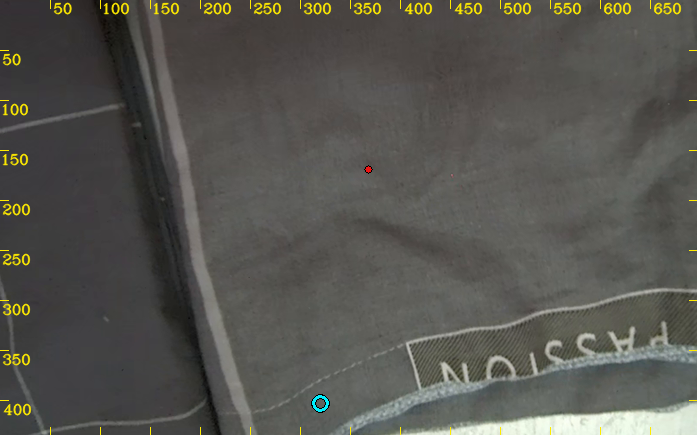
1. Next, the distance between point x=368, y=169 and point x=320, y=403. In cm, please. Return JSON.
{"result_cm": 7.7}
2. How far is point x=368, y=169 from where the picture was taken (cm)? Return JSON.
{"result_cm": 19.5}
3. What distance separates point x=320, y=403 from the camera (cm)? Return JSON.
{"result_cm": 20.8}
